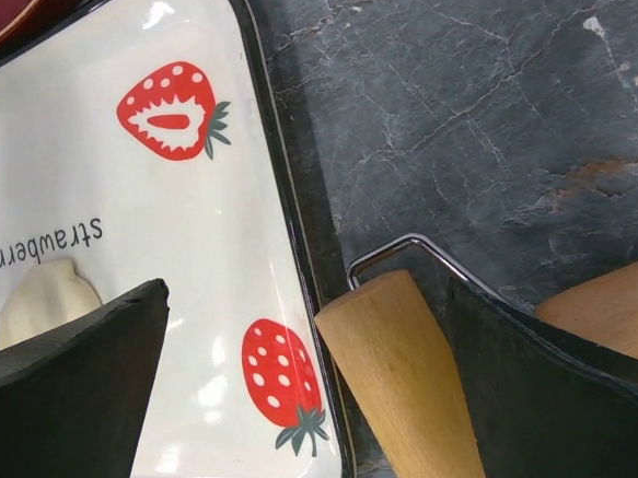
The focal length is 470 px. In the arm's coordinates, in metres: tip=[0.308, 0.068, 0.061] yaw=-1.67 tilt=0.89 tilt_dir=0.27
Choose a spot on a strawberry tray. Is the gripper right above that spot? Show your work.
Strawberry tray: pixel (94, 155)
Where the gripper would land: (351, 270)
Error right in the image ~ -0.146 m
Error up in the image ~ 0.052 m
Image right, in the arm's axes = (cos(yaw), sin(yaw)) = (cos(-1.67), sin(-1.67)) = (-0.099, -0.995)
Image up, in the arm's axes = (-sin(yaw), cos(yaw)) = (0.995, -0.099)
Move = error right * image right + error up * image up = -0.146 * (-0.099, -0.995) + 0.052 * (0.995, -0.099) = (0.066, 0.140) m
New position = tip + move = (0.308, 0.068) + (0.066, 0.140) = (0.374, 0.208) m
Distance to move = sqrt(0.066**2 + 0.140**2) = 0.155 m
Lined up (within 0.02 m)? 0.155 >= 0.02, so no
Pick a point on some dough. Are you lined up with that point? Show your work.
Dough: pixel (51, 299)
Where the gripper would land: (351, 270)
Error right in the image ~ -0.185 m
Error up in the image ~ -0.028 m
Image right, in the arm's axes = (cos(yaw), sin(yaw)) = (cos(-1.67), sin(-1.67)) = (-0.099, -0.995)
Image up, in the arm's axes = (-sin(yaw), cos(yaw)) = (0.995, -0.099)
Move = error right * image right + error up * image up = -0.185 * (-0.099, -0.995) + (-0.028) * (0.995, -0.099) = (-0.010, 0.187) m
New position = tip + move = (0.308, 0.068) + (-0.010, 0.187) = (0.298, 0.255) m
Distance to move = sqrt((-0.010)**2 + 0.187**2) = 0.187 m
Lined up (within 0.02 m)? 0.187 >= 0.02, so no
